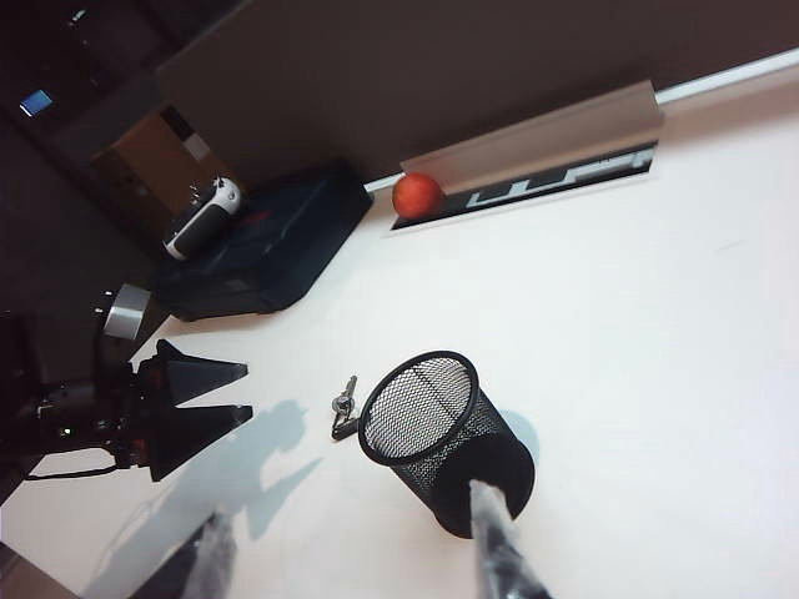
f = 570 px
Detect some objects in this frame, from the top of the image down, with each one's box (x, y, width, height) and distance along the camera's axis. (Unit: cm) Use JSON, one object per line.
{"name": "cardboard box", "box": [91, 107, 145, 131], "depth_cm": 300.7}
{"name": "black case", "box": [154, 161, 218, 160], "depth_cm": 81.8}
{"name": "red ball", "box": [392, 172, 52, 48], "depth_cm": 79.7}
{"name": "white remote controller", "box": [164, 177, 78, 84], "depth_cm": 92.8}
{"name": "black mesh pen holder", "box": [358, 351, 176, 187], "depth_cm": 41.7}
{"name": "metal key", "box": [331, 376, 27, 65], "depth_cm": 55.6}

